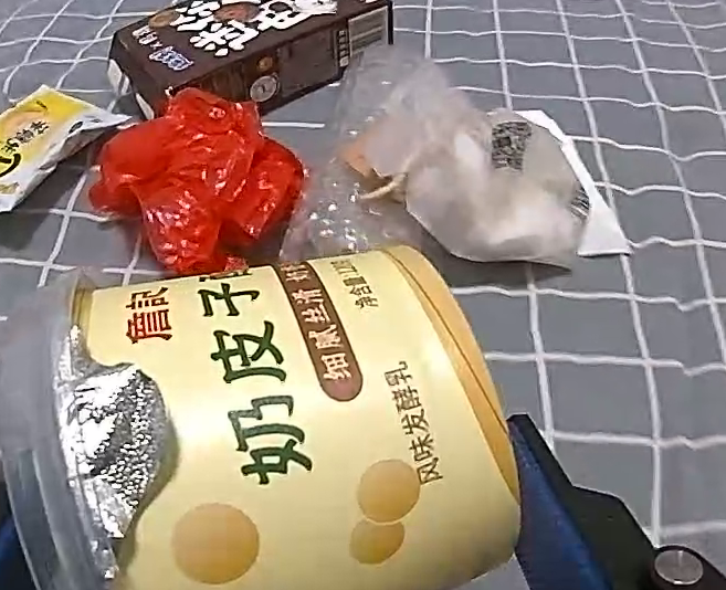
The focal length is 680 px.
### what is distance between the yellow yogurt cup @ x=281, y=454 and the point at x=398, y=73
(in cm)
25.9

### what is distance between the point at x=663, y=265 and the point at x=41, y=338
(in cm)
29.9

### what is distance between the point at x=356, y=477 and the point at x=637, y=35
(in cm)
44.9

